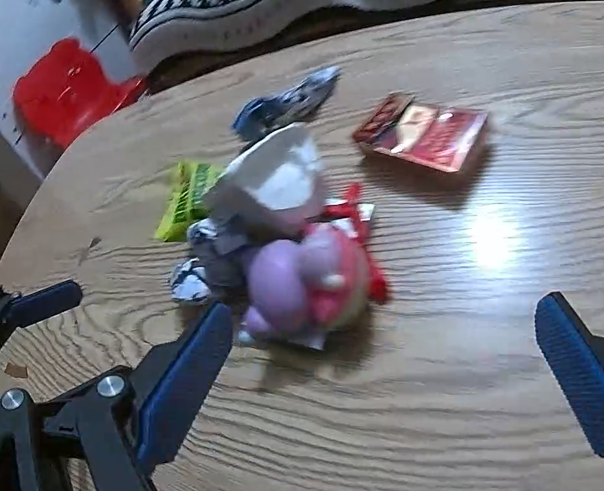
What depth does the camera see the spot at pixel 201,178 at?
Around 281 mm.
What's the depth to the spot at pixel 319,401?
It's about 209 mm away.
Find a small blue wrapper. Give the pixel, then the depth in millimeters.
287,103, 337 mm
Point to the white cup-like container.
270,180
